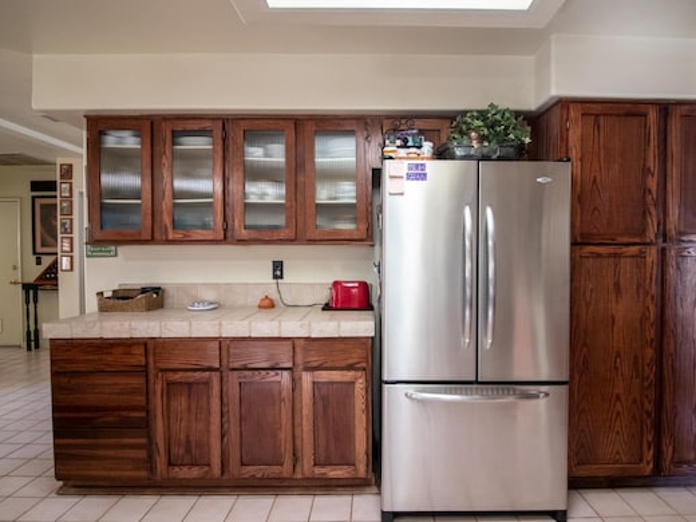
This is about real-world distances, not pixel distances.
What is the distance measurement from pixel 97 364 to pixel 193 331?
1.70 ft

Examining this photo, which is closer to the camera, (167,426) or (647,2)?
(647,2)

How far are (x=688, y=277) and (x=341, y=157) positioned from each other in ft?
6.63

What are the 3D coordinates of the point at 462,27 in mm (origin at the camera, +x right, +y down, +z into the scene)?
(555, -1127, 2137)

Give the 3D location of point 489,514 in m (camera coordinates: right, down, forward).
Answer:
(0.70, 1.25, 2.16)

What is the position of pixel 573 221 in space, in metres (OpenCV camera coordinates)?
(1.18, -0.21, 2.28)

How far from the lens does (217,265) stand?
3.02m

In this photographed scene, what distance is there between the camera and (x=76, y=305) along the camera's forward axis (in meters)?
5.41

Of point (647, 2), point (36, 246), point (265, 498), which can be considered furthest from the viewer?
point (36, 246)

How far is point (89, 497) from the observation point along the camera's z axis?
95.5 inches

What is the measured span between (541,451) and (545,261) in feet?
2.96

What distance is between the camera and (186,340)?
7.83 feet

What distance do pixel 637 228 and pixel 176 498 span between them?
2798 millimetres

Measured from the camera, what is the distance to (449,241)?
2064 millimetres

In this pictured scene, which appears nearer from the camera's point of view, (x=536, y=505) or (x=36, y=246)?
(x=536, y=505)

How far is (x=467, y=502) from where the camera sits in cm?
210

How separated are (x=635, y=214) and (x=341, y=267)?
172cm

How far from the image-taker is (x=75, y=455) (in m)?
2.41

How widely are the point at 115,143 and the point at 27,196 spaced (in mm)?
4389

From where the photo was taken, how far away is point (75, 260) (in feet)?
17.6

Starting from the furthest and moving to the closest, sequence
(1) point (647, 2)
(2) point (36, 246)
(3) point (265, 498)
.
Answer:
(2) point (36, 246), (3) point (265, 498), (1) point (647, 2)

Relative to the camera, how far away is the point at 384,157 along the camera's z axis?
7.31ft
